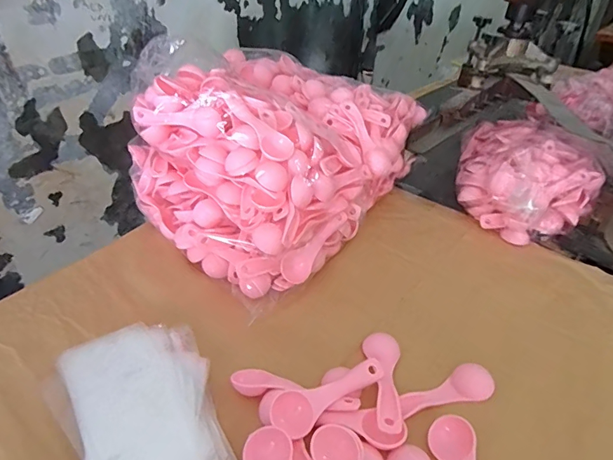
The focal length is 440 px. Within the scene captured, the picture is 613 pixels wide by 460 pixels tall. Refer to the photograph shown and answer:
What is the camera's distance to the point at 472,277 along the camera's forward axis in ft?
1.753

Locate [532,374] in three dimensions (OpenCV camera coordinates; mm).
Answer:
(212, 135, 419)

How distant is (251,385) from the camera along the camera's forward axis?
38.4 centimetres

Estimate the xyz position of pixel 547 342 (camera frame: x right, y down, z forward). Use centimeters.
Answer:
(24.3, 11.4, 45.3)

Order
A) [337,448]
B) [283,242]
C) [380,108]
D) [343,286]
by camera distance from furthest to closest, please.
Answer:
[380,108] → [343,286] → [283,242] → [337,448]

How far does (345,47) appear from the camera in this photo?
1.551 m

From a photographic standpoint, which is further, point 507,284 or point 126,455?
point 507,284

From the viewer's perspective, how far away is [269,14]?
1.263 m

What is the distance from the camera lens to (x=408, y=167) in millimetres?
693

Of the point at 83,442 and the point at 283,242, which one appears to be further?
the point at 283,242

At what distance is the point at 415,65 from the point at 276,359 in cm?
181.7

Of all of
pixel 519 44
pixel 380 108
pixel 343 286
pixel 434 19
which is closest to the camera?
pixel 343 286

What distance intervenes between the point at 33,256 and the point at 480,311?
0.963 m

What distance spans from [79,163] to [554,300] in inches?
38.02

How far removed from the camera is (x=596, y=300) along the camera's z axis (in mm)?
516

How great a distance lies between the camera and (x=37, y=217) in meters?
0.969

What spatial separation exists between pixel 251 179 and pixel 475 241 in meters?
0.323

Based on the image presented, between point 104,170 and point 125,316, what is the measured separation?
676 millimetres

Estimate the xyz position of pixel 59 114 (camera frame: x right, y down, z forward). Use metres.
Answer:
(-0.528, -0.246, 0.923)

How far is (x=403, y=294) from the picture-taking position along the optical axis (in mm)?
503

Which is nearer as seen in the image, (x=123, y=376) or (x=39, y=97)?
(x=123, y=376)

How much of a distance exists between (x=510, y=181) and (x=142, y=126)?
460 millimetres

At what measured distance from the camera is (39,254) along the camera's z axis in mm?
1002
